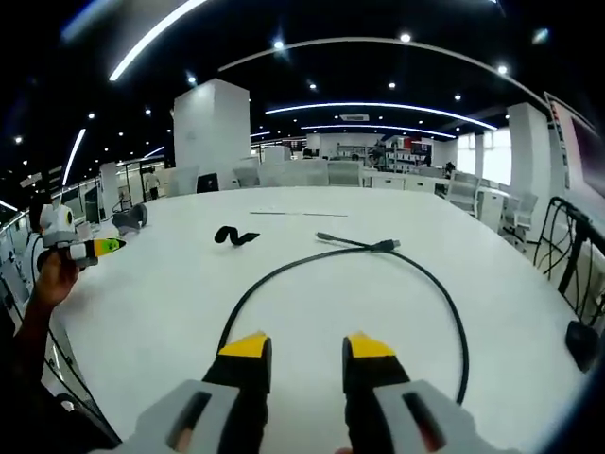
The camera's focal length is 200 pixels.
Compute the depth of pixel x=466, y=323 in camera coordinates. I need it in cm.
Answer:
It's roughly 13.8 cm from the lens.
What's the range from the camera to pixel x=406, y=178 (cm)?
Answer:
Somewhere near 204.9 cm.
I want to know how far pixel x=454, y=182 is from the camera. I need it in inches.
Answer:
Roughly 69.0 in from the viewpoint.
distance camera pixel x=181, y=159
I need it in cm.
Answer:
That's 265.7 cm.
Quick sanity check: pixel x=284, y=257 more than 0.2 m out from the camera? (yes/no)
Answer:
yes
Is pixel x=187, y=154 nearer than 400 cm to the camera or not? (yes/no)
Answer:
yes
